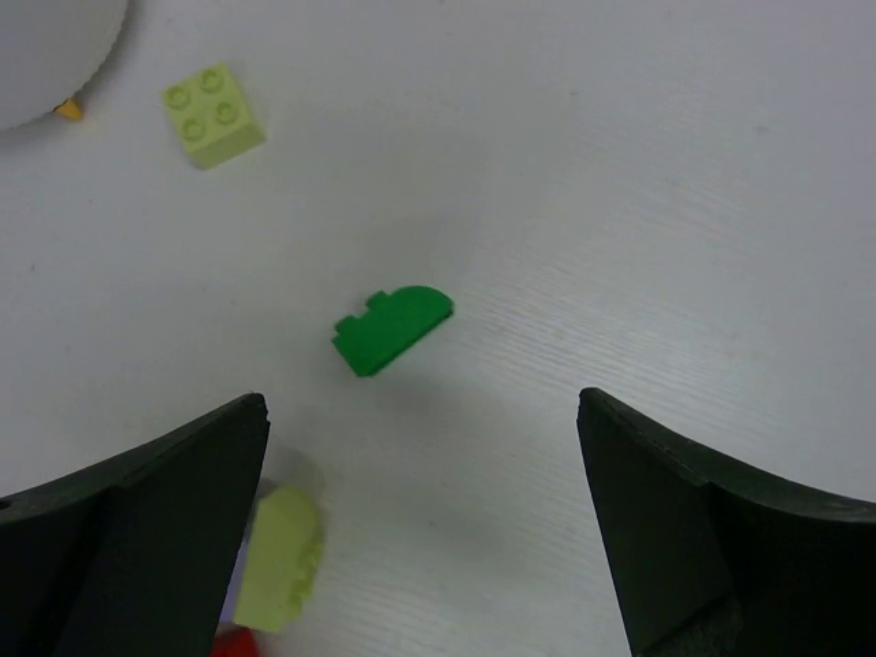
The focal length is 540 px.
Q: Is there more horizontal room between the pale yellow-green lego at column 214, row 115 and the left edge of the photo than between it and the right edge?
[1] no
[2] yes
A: [1]
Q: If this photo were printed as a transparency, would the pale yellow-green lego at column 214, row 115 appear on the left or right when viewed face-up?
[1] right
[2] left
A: [2]
